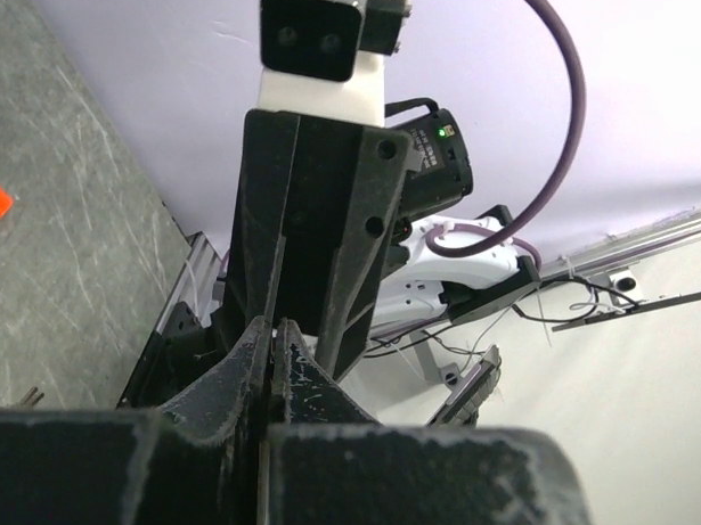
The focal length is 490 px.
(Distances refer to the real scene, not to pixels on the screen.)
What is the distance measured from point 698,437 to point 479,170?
1.11 metres

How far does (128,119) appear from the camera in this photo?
714 mm

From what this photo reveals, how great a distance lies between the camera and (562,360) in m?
1.22

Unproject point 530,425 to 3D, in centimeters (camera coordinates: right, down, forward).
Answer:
(47.7, 43.6, 136.4)

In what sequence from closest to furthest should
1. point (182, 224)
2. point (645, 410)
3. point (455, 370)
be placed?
1. point (182, 224)
2. point (455, 370)
3. point (645, 410)

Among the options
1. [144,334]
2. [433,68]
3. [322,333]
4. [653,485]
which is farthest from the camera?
[653,485]

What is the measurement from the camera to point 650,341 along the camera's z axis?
120.5 cm

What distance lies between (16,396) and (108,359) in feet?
0.40

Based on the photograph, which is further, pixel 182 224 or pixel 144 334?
pixel 182 224

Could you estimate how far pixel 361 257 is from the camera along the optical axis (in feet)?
0.63

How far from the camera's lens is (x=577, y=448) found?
141.0 centimetres

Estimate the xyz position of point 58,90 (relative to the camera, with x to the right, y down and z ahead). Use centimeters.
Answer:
(-35.7, -21.2, 56.7)

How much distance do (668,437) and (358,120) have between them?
5.031 feet

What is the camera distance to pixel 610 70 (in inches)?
28.49

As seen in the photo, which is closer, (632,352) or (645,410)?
(632,352)

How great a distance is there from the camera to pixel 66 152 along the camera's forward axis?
54.0cm

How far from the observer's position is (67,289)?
46.2 cm

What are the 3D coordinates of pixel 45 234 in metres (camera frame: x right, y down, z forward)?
(-0.303, -0.029, 0.457)

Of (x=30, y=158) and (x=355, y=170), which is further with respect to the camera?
(x=30, y=158)

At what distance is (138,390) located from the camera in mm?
505

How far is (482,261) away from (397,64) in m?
0.36

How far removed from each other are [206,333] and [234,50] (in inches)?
15.55

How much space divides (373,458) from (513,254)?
0.50 m
